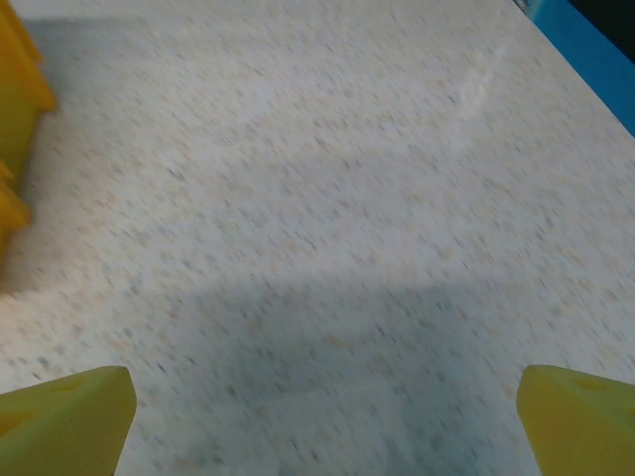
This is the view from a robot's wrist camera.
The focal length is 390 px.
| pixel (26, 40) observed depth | 8.2 inches. |
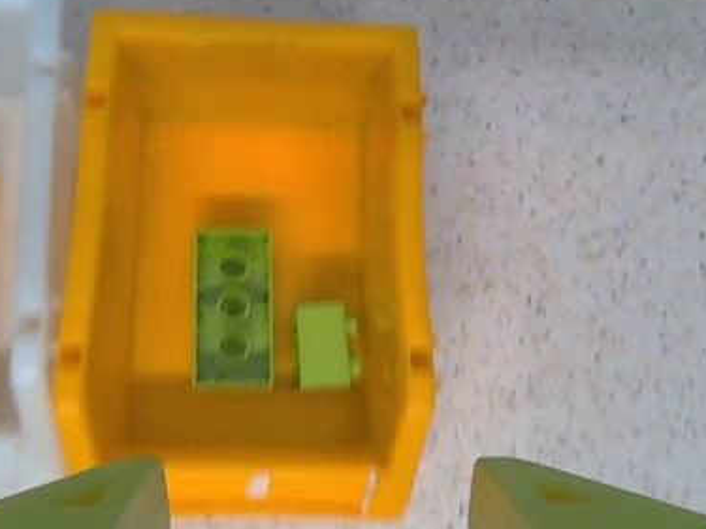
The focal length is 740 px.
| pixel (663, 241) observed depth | 14.0 inches. |
